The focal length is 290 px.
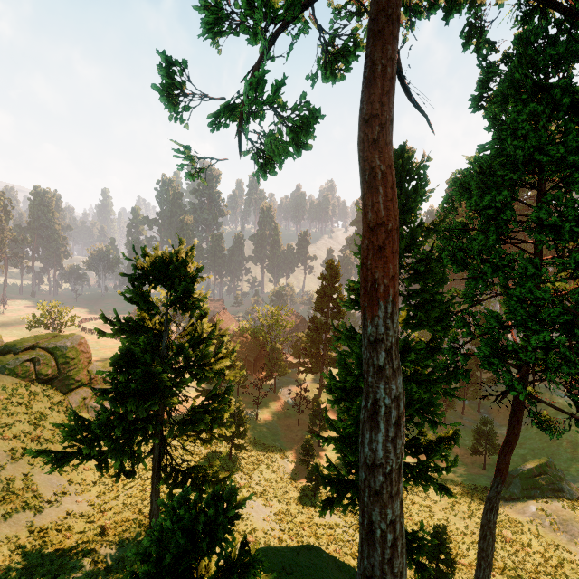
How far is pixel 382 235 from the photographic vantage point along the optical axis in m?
8.91

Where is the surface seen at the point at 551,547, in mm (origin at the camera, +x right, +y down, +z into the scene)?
(18292, 18039, 20219)

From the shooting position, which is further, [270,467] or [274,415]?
[274,415]

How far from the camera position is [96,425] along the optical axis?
1166 cm

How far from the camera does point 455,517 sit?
945 inches

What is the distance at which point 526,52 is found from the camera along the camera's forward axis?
40.2 feet

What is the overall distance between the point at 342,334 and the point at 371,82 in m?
11.4

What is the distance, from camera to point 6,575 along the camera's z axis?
43.5ft

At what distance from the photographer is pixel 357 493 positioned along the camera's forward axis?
15.0m

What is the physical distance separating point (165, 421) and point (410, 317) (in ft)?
46.9

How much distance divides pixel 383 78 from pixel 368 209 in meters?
4.32

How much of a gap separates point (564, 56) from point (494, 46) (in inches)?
138

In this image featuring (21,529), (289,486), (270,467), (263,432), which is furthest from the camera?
(263,432)

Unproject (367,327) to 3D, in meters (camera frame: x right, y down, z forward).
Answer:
(2.44, 1.17, 9.02)

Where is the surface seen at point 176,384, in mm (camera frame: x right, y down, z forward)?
(-5261, 4416, 13523)

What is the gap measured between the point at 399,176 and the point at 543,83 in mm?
6022

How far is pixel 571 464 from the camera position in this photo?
105 ft

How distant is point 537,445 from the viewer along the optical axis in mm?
36000

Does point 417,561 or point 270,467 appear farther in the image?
point 270,467

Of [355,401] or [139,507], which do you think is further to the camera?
[139,507]

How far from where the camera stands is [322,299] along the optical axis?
46344 millimetres

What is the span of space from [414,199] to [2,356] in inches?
1272

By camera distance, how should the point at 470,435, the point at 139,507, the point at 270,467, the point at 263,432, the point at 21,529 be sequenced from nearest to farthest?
the point at 21,529 → the point at 139,507 → the point at 270,467 → the point at 263,432 → the point at 470,435
